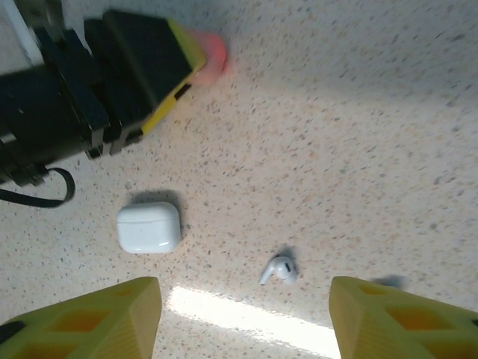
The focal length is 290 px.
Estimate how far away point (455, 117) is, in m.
0.196
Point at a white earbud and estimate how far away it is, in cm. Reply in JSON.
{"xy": [282, 265], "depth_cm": 22.0}
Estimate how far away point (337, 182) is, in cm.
22.0
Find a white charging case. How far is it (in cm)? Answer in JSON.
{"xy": [148, 226], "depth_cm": 24.8}
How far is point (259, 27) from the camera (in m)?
0.234
